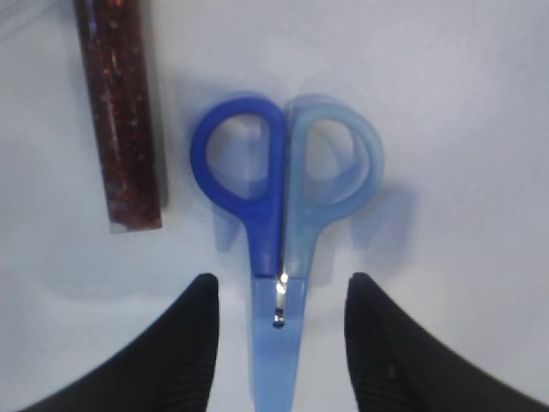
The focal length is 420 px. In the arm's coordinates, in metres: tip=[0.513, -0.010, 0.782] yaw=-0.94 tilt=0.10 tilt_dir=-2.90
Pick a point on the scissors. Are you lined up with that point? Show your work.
Scissors: at (282, 248)
Spot straight below the gripper: (283, 278)
Offset right in the picture ≈ -0.001 m
Offset up in the picture ≈ 0.011 m
Picture right, in the arm's axes = (cos(yaw), sin(yaw)) = (cos(-0.94), sin(-0.94)) = (0.590, -0.808)
Picture up, in the arm's axes = (-sin(yaw), cos(yaw)) = (0.808, 0.590)
Move = offset right × picture right + offset up × picture up = -0.001 × (0.590, -0.808) + 0.011 × (0.808, 0.590) = (0.008, 0.007) m
Goal = tip + move = (0.513, -0.010) + (0.008, 0.007) = (0.521, -0.003) m
Length of the move = √(0.008² + 0.007²) = 0.011 m
Lined up (within 0.02 m)? 0.011 < 0.02, so yes
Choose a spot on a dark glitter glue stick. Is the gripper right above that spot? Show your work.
Dark glitter glue stick: at (120, 111)
Spot straight below the gripper: (283, 278)
Offset right in the picture ≈ -0.041 m
Offset up in the picture ≈ 0.054 m
Picture right, in the arm's axes = (cos(yaw), sin(yaw)) = (cos(-0.94), sin(-0.94)) = (0.590, -0.808)
Picture up, in the arm's axes = (-sin(yaw), cos(yaw)) = (0.808, 0.590)
Move = offset right × picture right + offset up × picture up = -0.041 × (0.590, -0.808) + 0.054 × (0.808, 0.590) = (0.019, 0.065) m
Goal = tip + move = (0.513, -0.010) + (0.019, 0.065) = (0.532, 0.055) m
Length of the move = √(0.019² + 0.065²) = 0.068 m
Lined up (within 0.02 m)? 0.068 ≥ 0.02, so no
